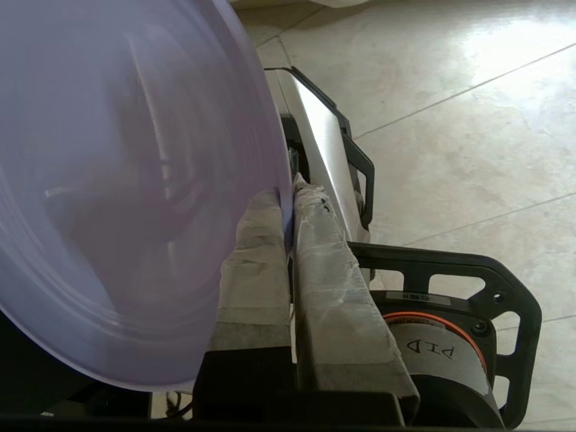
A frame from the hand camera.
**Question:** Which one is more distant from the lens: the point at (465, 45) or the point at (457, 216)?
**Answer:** The point at (457, 216).

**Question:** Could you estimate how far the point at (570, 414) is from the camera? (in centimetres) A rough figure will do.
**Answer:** 118 cm.

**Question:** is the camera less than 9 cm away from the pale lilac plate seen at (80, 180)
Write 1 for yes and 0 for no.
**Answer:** 0

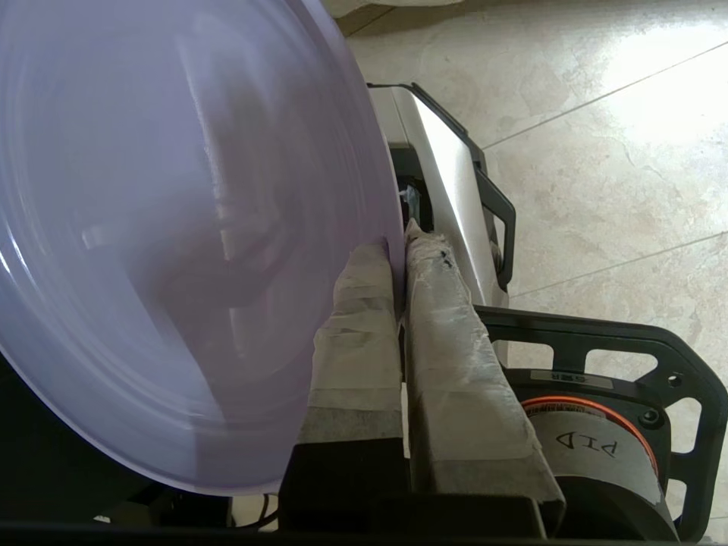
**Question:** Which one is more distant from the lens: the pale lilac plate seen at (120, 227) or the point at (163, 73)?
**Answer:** The pale lilac plate seen at (120, 227).

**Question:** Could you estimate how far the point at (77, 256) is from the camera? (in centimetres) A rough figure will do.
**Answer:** 20 cm.

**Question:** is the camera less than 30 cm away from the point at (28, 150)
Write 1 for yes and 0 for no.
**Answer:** 1

